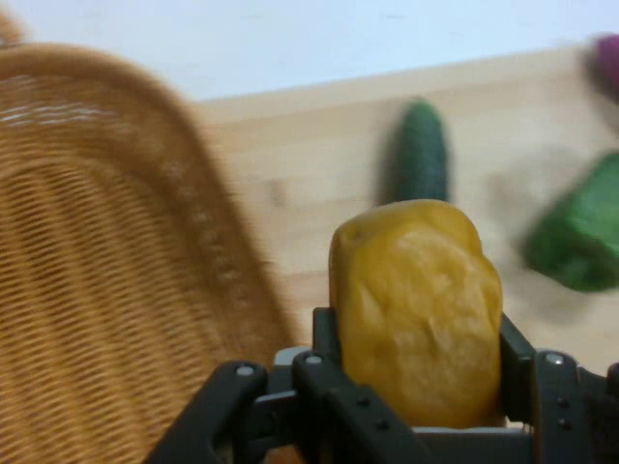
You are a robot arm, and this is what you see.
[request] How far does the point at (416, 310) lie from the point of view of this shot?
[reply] Roughly 14.5 cm.
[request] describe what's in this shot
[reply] A black gripper holds a shiny mustard-yellow object beside a brown woven basket, with blurry green and purple items on a pale wooden surface behind it.
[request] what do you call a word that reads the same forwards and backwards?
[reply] a palindrome
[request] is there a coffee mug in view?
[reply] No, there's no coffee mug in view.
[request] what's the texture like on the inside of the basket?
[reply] It has a ribbed, woven wicker-like texture.
